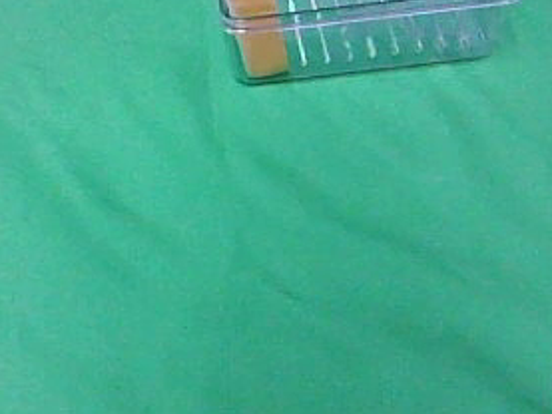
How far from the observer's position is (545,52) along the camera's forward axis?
0.469 meters

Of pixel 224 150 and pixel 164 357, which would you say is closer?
pixel 164 357

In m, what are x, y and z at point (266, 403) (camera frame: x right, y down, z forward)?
(-0.004, 0.072, 0.376)

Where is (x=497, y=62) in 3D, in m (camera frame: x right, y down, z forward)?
(0.102, -0.068, 0.465)

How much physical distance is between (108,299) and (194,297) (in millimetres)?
34

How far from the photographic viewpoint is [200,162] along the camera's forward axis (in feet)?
1.420

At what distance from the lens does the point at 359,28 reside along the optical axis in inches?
17.10

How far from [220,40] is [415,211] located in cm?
12.8

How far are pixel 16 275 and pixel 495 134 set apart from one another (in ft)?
0.706

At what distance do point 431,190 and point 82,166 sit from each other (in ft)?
0.497

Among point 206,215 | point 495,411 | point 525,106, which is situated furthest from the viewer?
point 525,106

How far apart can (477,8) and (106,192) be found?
18.0 cm

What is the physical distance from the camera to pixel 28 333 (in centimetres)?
38.9

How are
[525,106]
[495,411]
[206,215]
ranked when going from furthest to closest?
[525,106] → [206,215] → [495,411]

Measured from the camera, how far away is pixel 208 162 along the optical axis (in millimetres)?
433

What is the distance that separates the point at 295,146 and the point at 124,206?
8.0cm

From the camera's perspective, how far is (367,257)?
1.342 feet

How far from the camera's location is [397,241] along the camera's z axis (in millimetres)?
413

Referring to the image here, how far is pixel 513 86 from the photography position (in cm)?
45.8

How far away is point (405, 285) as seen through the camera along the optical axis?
0.403 meters

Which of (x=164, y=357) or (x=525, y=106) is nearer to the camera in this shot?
(x=164, y=357)

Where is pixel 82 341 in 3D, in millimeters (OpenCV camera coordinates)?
(-75, 52, 387)
